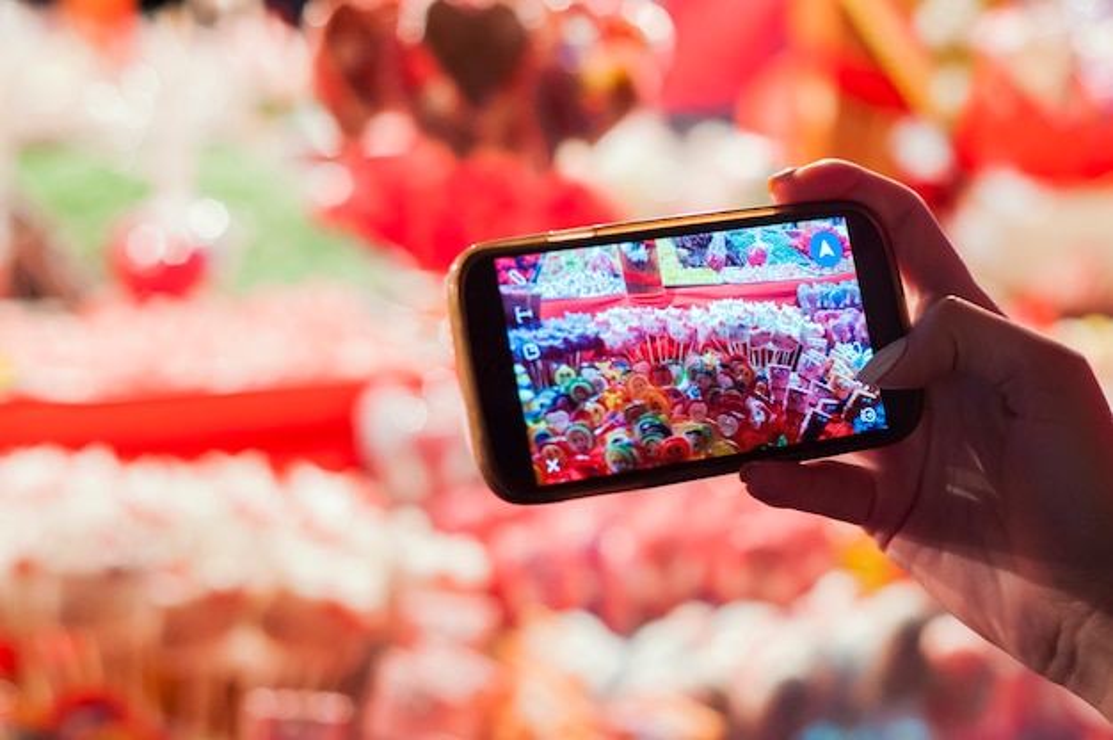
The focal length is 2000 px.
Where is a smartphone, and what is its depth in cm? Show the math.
Pixel: (674, 349)
Edges: (461, 378), (905, 313)
Span in the image = √((905 − 461)² + (378 − 313)²) = 449 px
Actual span ≈ 14.3 cm
Depth = focal length × actual span / span in the image = 2000 × 14.3 / 449 = 63.7 cm
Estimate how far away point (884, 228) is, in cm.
65.9
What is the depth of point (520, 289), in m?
0.627
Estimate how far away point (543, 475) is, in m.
0.621
